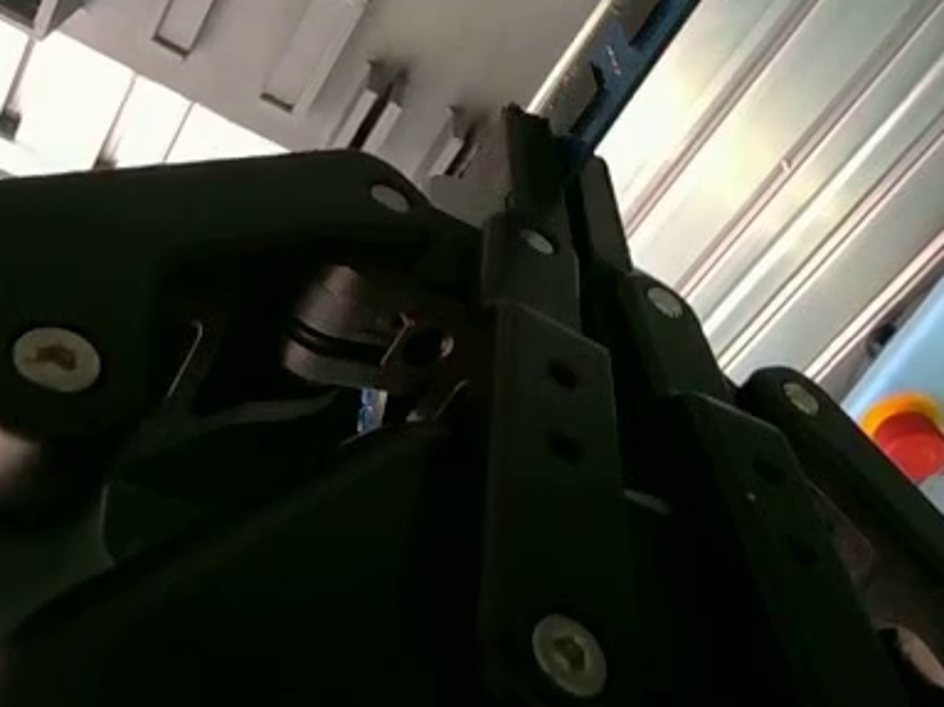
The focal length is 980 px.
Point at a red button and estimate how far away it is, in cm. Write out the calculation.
Position in the image: (910, 437)
Edges: (891, 419), (941, 469)
Size in pixels = √((941 - 891)² + (469 - 419)²) = 71 px
Actual size ≈ 2.9 cm
Distance = focal length × actual size / size in pixels = 980 × 2.9 / 71 = 40.0 cm
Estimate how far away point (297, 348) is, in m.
0.111
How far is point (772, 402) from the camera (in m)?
0.123
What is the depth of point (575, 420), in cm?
9.2
